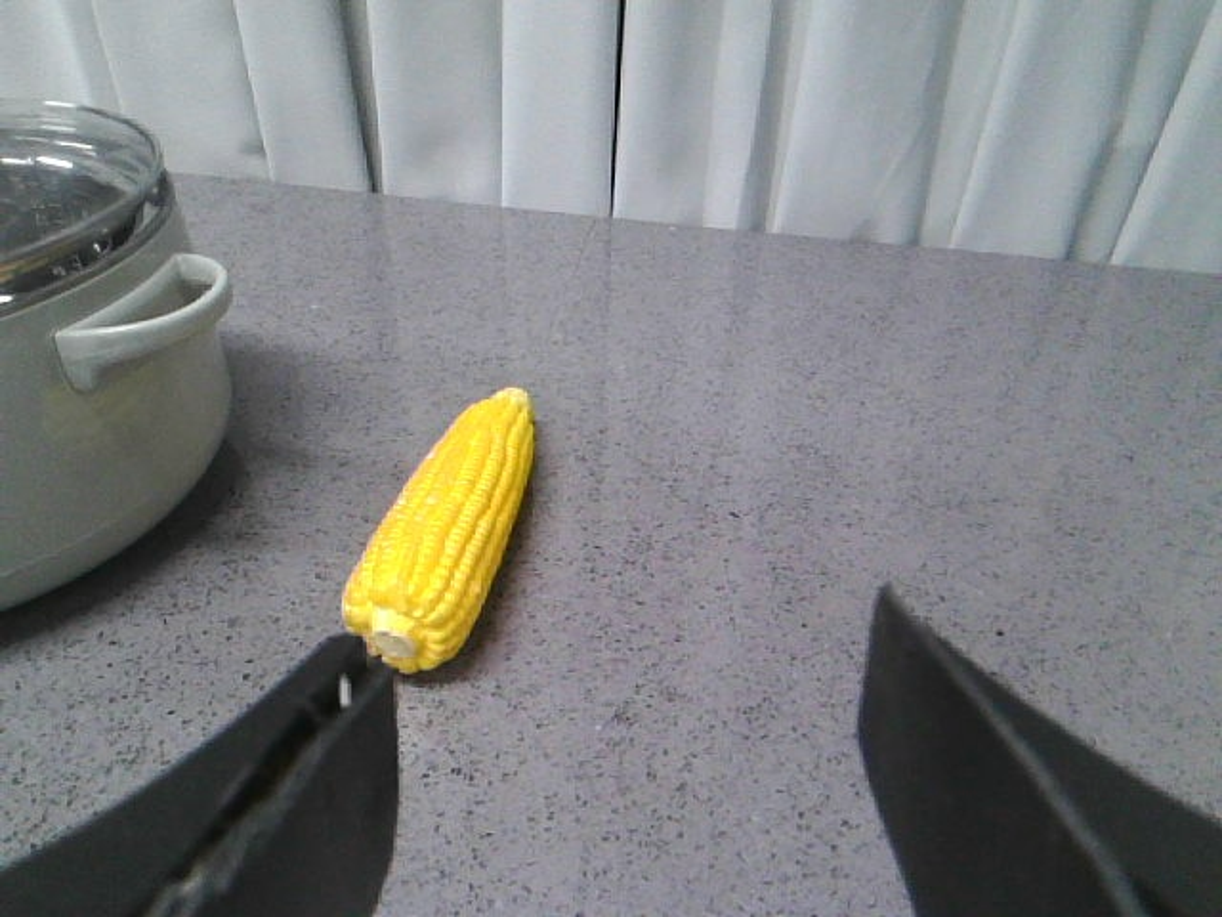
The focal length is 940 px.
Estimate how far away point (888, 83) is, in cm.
66.6
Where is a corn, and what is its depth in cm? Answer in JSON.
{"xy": [422, 577], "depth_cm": 34.8}
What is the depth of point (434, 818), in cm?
31.9
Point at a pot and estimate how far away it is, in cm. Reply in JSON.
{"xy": [111, 362], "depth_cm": 34.1}
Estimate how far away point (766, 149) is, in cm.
71.8
